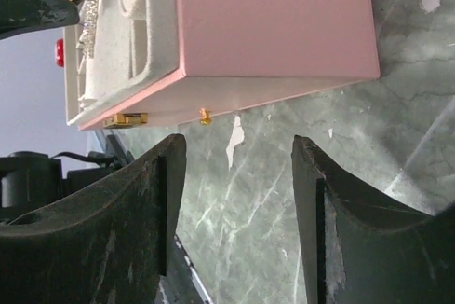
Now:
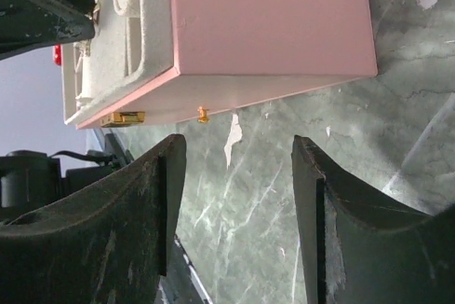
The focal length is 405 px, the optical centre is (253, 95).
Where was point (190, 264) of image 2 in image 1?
[191, 265]
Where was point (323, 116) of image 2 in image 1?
[325, 118]
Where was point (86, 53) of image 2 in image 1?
[90, 55]
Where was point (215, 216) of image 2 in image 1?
[217, 218]
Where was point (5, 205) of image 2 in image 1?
[5, 206]
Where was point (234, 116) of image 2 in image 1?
[237, 117]
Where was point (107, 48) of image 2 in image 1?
[111, 50]
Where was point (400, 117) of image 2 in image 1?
[402, 119]
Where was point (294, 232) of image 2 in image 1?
[295, 233]
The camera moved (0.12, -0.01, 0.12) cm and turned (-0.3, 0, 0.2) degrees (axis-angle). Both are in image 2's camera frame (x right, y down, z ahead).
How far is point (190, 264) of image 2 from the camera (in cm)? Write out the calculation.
Same point in image 1: (191, 265)
Lens distortion: small
With the camera's turn undone = (191, 265) rotated by (0.3, 0, -0.2) degrees = (192, 263)
Parallax in x = 192 - 190 = 2 px, too small to triangulate
Estimated depth ≈ 32.3 cm
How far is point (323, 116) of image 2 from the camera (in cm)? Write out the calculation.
Same point in image 1: (325, 118)
Lens distortion: small
With the camera's turn undone = (325, 118) rotated by (0.3, 0, -0.2) degrees = (325, 116)
Parallax in x = 325 - 323 = 2 px, too small to triangulate
Estimated depth ≈ 17.9 cm
